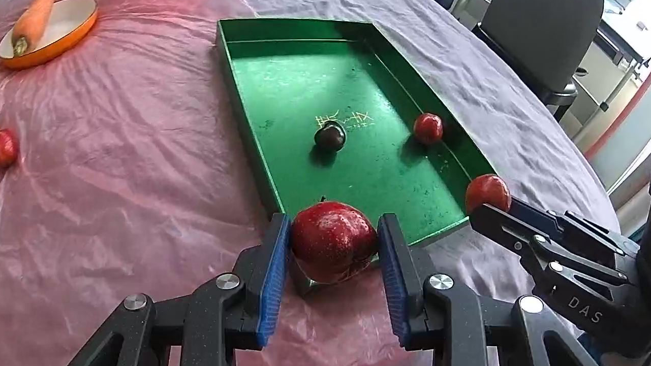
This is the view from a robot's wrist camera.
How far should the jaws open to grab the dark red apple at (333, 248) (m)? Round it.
0.03 m
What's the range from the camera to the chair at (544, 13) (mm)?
787 mm
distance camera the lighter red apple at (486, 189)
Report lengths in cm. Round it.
18 cm
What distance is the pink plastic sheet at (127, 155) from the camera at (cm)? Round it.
21 cm
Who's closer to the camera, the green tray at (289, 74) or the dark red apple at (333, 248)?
the dark red apple
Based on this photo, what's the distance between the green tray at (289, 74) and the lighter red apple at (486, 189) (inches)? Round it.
9 in
